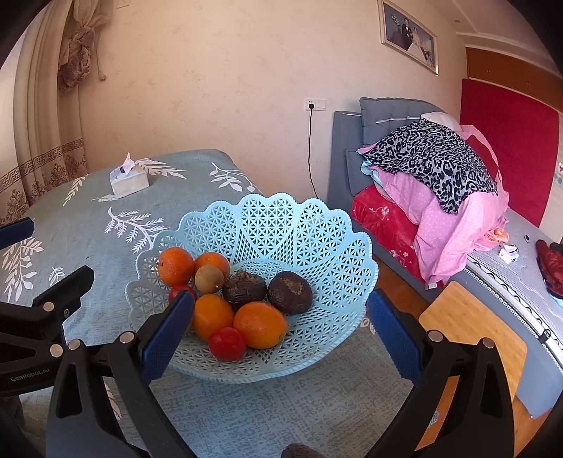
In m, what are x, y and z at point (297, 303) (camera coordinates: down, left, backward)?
(0.060, -0.015, -0.172)

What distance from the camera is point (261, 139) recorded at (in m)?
1.322

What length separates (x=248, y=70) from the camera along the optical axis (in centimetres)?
105.0

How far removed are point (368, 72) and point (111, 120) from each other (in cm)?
190.1

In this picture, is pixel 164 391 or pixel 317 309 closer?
pixel 164 391

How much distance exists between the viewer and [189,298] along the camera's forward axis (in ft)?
0.345

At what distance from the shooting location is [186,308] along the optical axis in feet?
0.327

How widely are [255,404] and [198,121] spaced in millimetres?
1338

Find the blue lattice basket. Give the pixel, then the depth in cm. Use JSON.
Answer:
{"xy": [317, 226], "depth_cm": 23.5}

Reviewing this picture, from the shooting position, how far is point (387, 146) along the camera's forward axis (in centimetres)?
125.9

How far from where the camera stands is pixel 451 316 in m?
0.567

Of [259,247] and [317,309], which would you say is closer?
[317,309]

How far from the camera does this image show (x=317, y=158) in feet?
5.107

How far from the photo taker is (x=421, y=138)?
3.609 feet

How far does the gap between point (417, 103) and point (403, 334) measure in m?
2.153

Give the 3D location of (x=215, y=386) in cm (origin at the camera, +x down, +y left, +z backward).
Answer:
(11.2, 4.5, -12.2)

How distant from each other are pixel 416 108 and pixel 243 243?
2.009 metres

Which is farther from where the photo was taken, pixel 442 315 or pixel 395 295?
pixel 395 295
